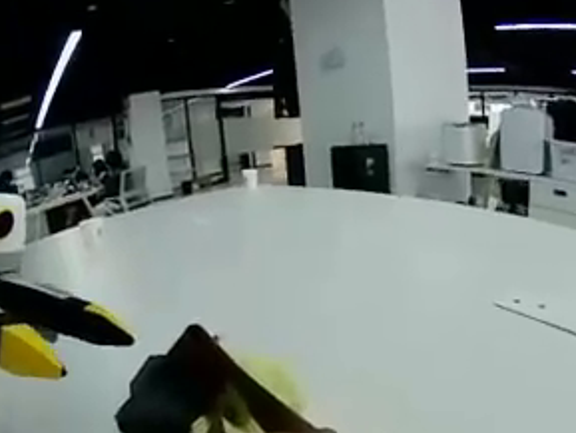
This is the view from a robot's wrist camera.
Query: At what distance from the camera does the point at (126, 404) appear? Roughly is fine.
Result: Estimated at 26 centimeters.
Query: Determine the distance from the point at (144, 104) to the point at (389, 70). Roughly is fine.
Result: Approximately 445 centimeters.
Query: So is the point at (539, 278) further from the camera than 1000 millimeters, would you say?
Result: no
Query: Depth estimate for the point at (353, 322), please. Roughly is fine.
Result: 46 centimeters.
